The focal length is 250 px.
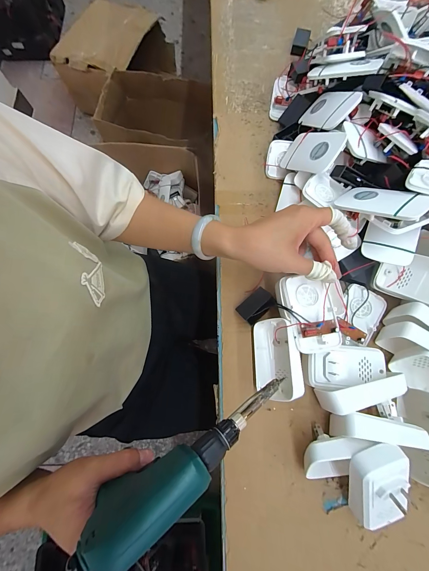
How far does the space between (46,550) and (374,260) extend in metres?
1.178

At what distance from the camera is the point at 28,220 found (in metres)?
0.201

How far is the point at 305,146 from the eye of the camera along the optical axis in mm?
365

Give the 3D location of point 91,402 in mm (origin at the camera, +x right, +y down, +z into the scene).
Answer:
(-139, 132, 285)

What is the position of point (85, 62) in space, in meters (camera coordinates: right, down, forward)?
(-0.574, -0.995, 1.123)

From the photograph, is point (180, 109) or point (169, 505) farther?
point (180, 109)

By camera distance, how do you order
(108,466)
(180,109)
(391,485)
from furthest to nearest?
(180,109) > (391,485) > (108,466)

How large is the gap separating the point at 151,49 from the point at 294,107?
140.6 cm

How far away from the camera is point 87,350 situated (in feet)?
0.838

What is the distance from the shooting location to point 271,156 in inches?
16.17

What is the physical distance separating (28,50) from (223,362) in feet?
6.854

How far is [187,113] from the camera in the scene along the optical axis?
111.8cm

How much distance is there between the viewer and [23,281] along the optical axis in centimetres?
19.2

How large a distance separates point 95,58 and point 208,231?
4.387ft

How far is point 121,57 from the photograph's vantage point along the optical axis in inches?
43.43

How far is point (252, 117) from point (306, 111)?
9.4 centimetres

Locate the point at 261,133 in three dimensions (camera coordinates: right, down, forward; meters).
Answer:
(0.083, -0.268, 0.446)

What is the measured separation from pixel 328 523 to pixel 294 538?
0.144ft

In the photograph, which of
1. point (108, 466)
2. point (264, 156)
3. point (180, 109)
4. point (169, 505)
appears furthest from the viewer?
point (180, 109)

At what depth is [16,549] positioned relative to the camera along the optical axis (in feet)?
2.961

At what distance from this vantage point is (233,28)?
0.514 m

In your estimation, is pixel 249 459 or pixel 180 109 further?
pixel 180 109

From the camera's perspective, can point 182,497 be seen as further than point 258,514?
No
